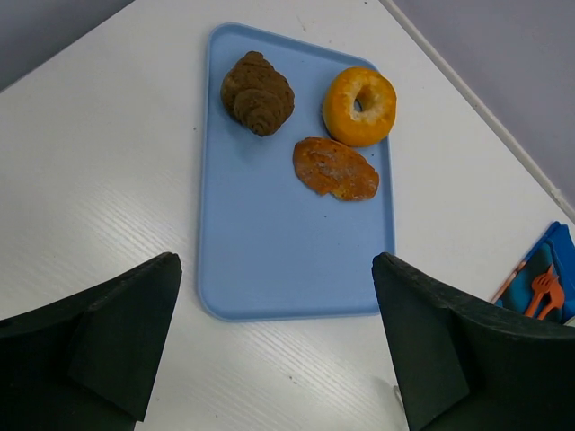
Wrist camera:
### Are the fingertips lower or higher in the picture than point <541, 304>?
In the picture, the fingertips appear higher than point <541, 304>.

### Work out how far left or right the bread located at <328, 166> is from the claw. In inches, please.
Probably 1.8 in right.

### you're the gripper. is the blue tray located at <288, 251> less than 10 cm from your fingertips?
No

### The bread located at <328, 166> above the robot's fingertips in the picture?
Yes.

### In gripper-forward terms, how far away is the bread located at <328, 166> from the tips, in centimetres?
19.3 cm in the pointing direction.

